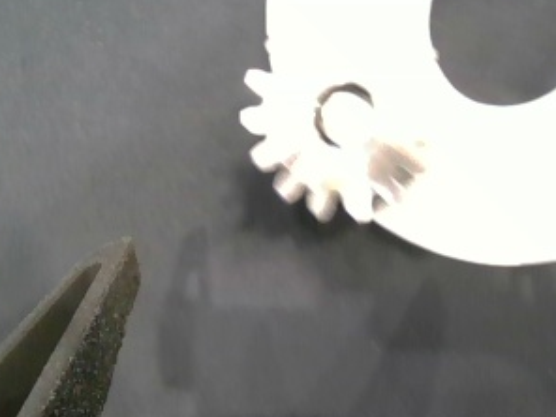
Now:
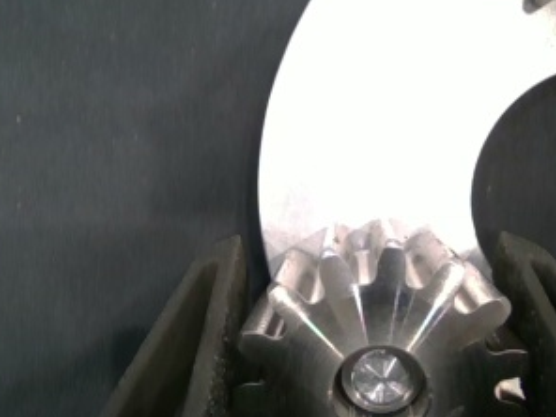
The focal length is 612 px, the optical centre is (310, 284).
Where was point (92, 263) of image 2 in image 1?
[151, 88]
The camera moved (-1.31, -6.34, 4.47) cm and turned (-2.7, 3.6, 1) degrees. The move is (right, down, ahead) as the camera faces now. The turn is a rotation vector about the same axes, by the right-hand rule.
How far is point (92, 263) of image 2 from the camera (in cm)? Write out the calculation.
Match in image 1: (151, 88)
Lens distortion: small
Without the rotation = (151, 88) rotated by (2.7, -3.6, -1) degrees = (102, 55)
Disparity in y = 55 - 263 = -208 px
Pixels from centre = 55 - 284 = -229 px
Depth = (focal length * move down - pixels from centre * move ahead) / disparity = (612 * (-6.34) - (-229) * 4.47) / (-208) = (-3880.08 - (-1023.63)) / (-208) = -2856.45 / (-208) = 13.7 cm
